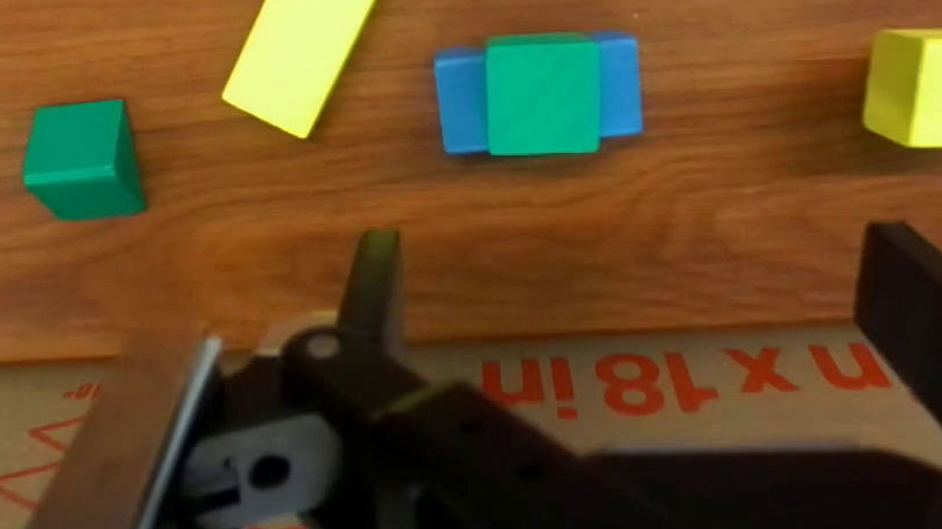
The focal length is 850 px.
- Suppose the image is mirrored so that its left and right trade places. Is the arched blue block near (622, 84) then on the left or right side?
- Left.
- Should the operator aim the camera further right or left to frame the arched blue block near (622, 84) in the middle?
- Right.
